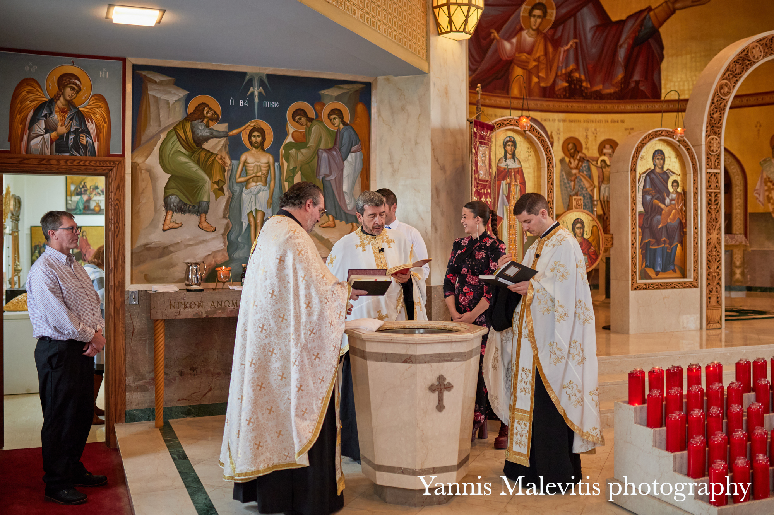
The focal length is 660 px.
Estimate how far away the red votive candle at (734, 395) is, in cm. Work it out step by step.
Endpoints: (739, 381), (727, 410)
Real span ≈ 17.4 cm
Span in pixels = √((739 − 727)² + (410 − 381)²) = 31 px
Distance from the camera = focal length × real span ÷ span in pixels = 660 × 17.4 ÷ 31 = 370.5 cm
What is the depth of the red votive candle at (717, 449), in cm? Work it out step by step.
Endpoints: (724, 432), (709, 466)
Real span ≈ 18.3 cm
Span in pixels = √((724 − 709)² + (466 − 432)²) = 37 px
Distance from the camera = focal length × real span ÷ span in pixels = 660 × 18.3 ÷ 37 = 326.4 cm
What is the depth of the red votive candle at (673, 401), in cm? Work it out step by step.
Endpoints: (672, 386), (672, 413)
Real span ≈ 14.0 cm
Span in pixels = 413 − 386 = 27 px
Distance from the camera = focal length × real span ÷ span in pixels = 660 × 14.0 ÷ 27 = 342.2 cm
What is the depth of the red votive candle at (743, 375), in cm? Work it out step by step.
Endpoints: (743, 358), (743, 392)
Real span ≈ 20.4 cm
Span in pixels = 392 − 358 = 34 px
Distance from the camera = focal length × real span ÷ span in pixels = 660 × 20.4 ÷ 34 = 396.0 cm
